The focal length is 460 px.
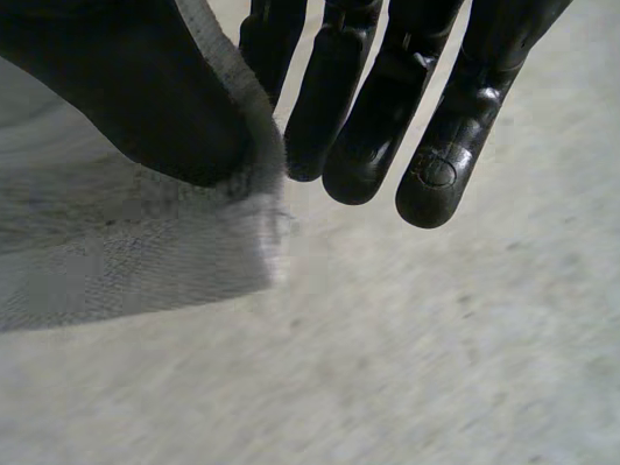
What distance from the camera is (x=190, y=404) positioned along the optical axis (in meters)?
0.548

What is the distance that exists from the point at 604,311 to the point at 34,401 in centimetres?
84.2

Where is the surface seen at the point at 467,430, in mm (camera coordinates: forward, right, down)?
(667, 222, 279)

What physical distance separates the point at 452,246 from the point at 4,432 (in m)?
0.619

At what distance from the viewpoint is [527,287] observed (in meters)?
0.739

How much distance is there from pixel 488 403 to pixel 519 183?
1.148 feet

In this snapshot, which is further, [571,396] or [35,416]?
[571,396]

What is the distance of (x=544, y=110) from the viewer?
31.71 inches

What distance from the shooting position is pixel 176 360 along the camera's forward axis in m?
0.550

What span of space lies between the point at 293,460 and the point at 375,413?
0.126 meters

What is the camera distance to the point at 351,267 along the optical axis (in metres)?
0.644

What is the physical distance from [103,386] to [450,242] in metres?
0.511

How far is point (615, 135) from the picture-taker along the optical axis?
851mm

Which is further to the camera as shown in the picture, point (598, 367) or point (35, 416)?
point (598, 367)

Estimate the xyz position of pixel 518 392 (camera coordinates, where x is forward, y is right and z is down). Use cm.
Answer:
(70.4, 30.9, 23.7)

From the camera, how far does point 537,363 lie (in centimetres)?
72.4

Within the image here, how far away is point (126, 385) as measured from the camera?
20.78 inches

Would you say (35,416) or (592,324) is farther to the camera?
(592,324)

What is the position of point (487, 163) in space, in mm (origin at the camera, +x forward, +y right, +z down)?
(753, 287, -112)

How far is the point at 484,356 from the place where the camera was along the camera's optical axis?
694 millimetres

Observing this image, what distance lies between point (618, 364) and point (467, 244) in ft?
1.091
